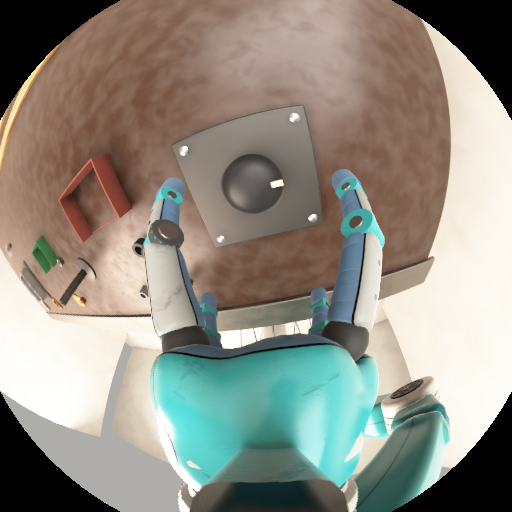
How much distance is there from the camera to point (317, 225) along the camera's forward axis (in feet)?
1.02

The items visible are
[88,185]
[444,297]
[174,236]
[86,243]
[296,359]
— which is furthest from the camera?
[444,297]

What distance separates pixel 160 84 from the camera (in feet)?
0.47

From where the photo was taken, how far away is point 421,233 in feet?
1.02

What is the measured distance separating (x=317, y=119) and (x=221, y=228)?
0.25m

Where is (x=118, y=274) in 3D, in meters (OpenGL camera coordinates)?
(-0.401, -0.054, -0.397)

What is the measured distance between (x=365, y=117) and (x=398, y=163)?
0.366 ft

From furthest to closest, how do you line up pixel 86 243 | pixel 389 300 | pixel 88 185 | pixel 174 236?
pixel 389 300 > pixel 86 243 > pixel 88 185 > pixel 174 236

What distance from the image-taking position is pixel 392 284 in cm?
40.7

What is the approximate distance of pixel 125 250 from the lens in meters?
0.34

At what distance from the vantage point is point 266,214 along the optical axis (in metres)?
0.29

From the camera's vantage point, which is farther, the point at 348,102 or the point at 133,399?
the point at 133,399

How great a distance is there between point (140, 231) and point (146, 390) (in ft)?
12.93

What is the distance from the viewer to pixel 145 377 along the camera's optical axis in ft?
8.32

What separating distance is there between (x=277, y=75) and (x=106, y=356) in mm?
3976

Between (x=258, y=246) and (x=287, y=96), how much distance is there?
10.71 inches

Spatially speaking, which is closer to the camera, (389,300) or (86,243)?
(86,243)

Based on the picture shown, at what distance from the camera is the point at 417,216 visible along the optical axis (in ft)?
0.93

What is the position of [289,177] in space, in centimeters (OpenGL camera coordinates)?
(5.2, 12.2, -24.9)

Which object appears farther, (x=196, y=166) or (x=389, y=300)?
(x=389, y=300)

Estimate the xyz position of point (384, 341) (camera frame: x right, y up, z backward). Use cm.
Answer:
(209.6, -139.5, -206.3)

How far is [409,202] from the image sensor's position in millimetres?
264

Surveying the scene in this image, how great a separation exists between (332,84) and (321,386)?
325mm
